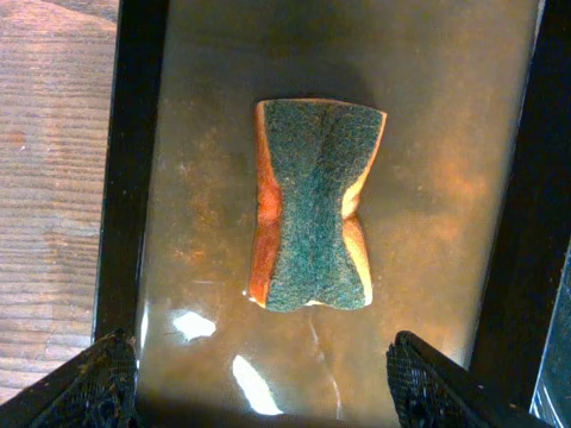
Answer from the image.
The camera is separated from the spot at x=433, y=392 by 7.5 cm.
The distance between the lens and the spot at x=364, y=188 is 19.1 cm.
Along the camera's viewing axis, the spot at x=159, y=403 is 19.7 cm out.
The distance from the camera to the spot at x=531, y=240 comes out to 18.0 cm.
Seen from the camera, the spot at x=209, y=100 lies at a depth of 18.0 cm.
